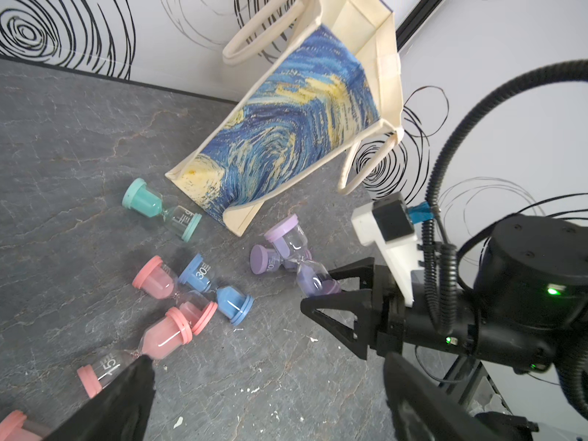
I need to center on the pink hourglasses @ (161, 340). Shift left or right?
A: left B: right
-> A
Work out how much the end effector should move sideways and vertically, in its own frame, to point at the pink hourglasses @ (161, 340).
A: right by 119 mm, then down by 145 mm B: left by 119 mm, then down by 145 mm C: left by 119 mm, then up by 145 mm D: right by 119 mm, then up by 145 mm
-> B
